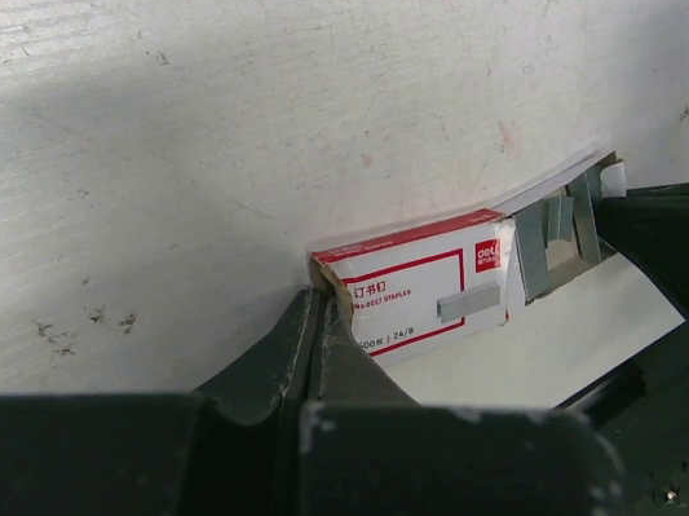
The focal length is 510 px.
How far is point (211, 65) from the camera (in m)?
0.123
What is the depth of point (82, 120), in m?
0.114
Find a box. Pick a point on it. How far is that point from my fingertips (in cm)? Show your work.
Where the fingertips would meet: at (318, 306), depth ~ 14.9 cm
Box: at (420, 287), depth ~ 15.6 cm
Ahead = object depth - fingertip depth = 15.6 - 14.9 = 0.7 cm
Right of the fingertips ~ 3.1 cm
Down from the fingertips ~ -0.5 cm
Total distance = sqrt(ahead**2 + right**2 + down**2) = sqrt(0.7**2 + 3.1**2 + (-0.5)**2) = 3.2 cm
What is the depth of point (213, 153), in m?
0.129
